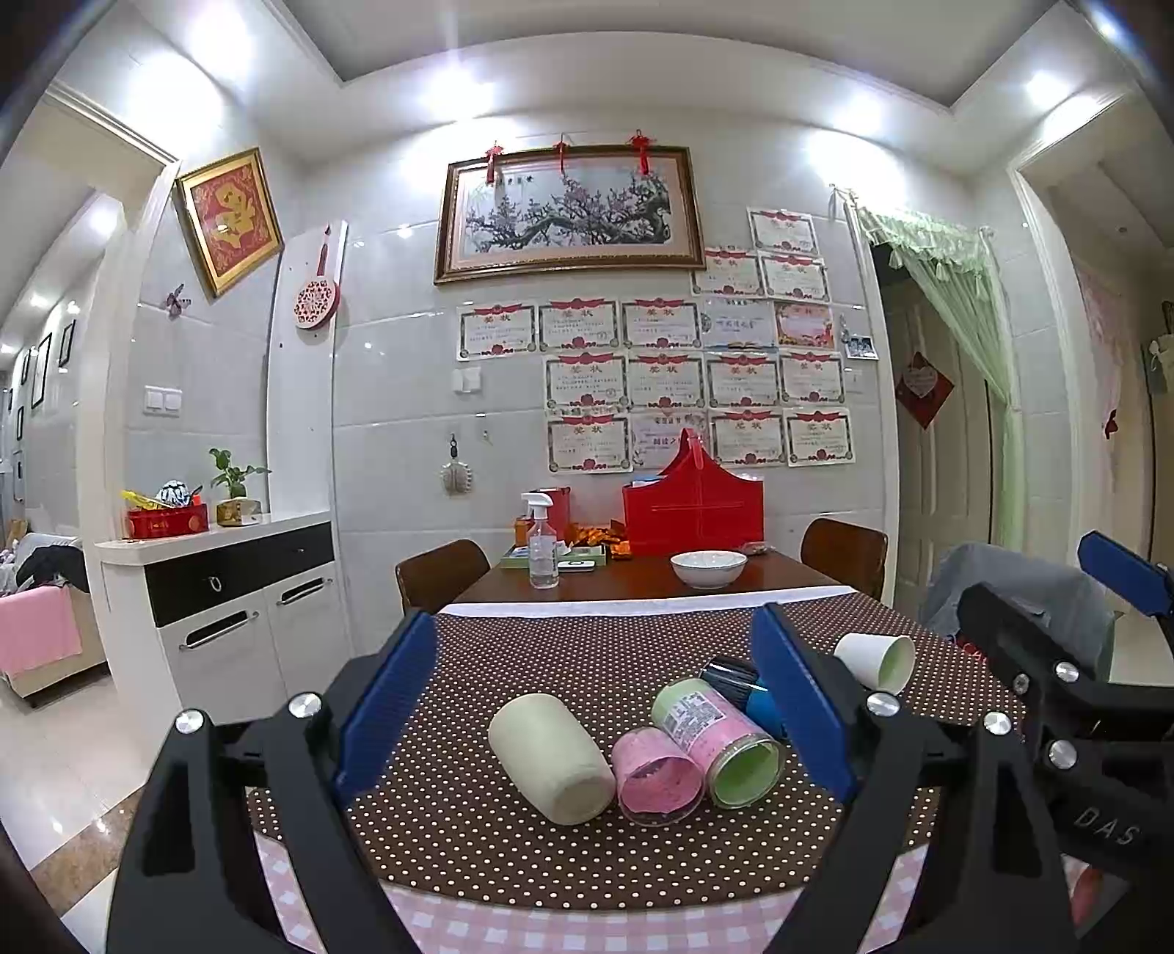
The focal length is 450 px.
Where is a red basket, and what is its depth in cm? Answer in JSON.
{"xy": [694, 514], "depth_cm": 129.2}
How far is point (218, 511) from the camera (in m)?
1.038
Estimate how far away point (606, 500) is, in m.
1.509
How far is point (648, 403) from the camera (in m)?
1.488
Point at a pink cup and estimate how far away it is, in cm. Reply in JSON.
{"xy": [655, 778], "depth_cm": 28.2}
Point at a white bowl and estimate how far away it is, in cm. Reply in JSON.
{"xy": [709, 569], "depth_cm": 91.0}
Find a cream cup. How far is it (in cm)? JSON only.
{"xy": [551, 756], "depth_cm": 29.3}
